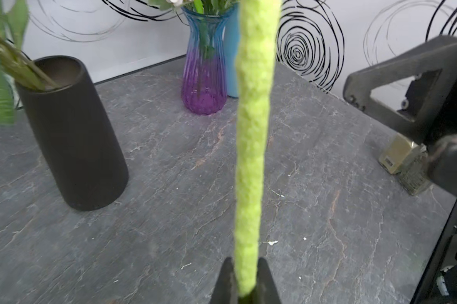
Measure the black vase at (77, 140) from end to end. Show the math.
Real span ≈ 21.8 cm
Edges: (40, 58), (107, 204)
Span in pixels = √((107 - 40)² + (204 - 58)²) = 161 px
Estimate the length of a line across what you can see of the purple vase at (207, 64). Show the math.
Real span ≈ 20.8 cm
Edges: (207, 114), (208, 15)
Span in pixels = √((208 - 207)² + (114 - 15)²) = 99 px
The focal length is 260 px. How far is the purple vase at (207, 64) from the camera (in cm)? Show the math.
Depth = focal length × real span / span in pixels = 260 × 20.8 / 99 = 54.6 cm
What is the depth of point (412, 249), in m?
0.435
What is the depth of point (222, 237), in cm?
40.7
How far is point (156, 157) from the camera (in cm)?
49.3
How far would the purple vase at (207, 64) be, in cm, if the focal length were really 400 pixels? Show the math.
Depth = focal length × real span / span in pixels = 400 × 20.8 / 99 = 84.0 cm
